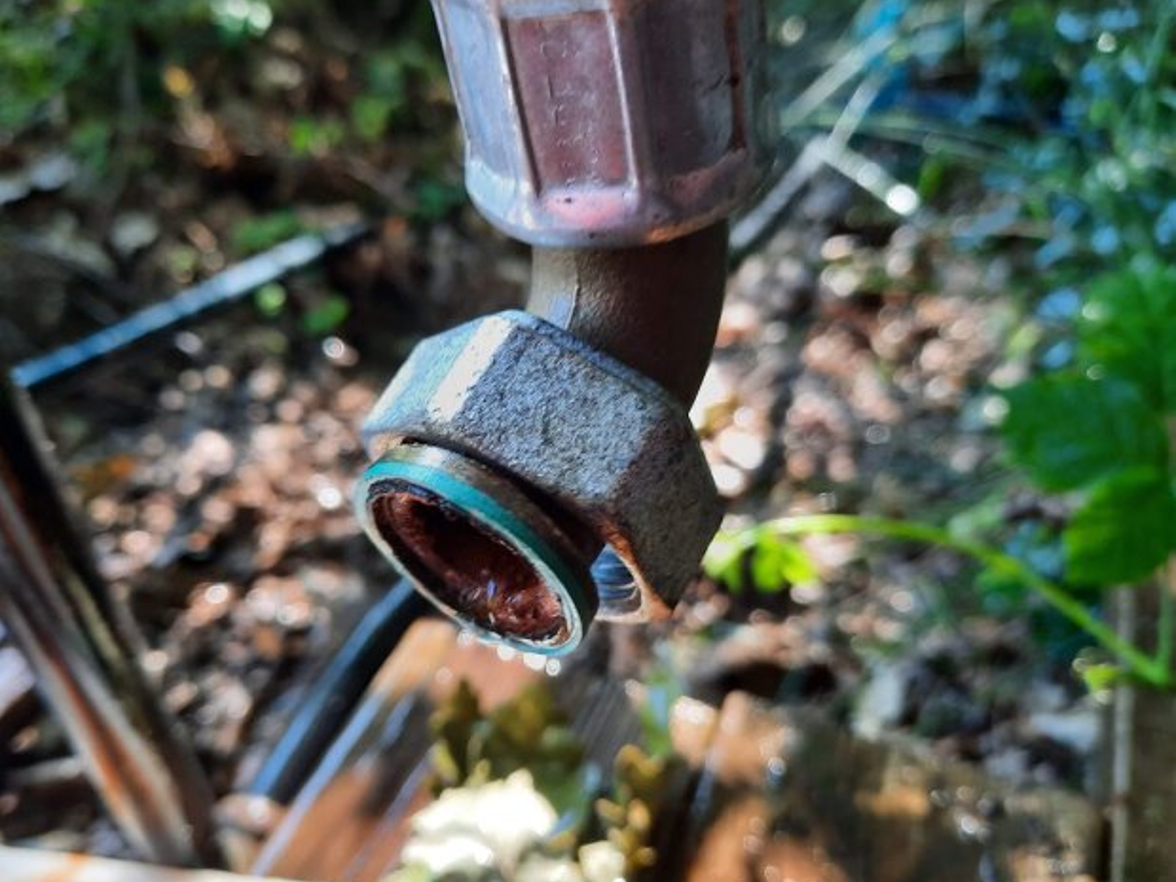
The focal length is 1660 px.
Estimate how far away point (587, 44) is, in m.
0.132
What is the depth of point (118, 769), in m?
0.201
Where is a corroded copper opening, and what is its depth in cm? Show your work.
Pixel: (467, 564)
Endpoints: (374, 492), (558, 636)
Apparent size = √((558 − 374)² + (636 − 492)²) = 234 px
Physical size ≈ 2.2 cm
Distance = focal length × physical size / apparent size = 1660 × 2.2 / 234 = 15.6 cm
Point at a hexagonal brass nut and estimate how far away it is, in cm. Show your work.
Pixel: (566, 441)
Endpoints: (418, 346), (710, 535)
Apparent size = √((710 − 418)² + (535 − 346)²) = 348 px
Physical size ≈ 3.0 cm
Distance = focal length × physical size / apparent size = 1660 × 3.0 / 348 = 14.3 cm
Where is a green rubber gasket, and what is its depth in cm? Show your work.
Pixel: (494, 524)
Endpoints: (370, 465), (585, 626)
Apparent size = √((585 − 370)² + (626 − 465)²) = 269 px
Physical size ≈ 2.2 cm
Distance = focal length × physical size / apparent size = 1660 × 2.2 / 269 = 13.6 cm
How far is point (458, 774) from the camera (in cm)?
20.2
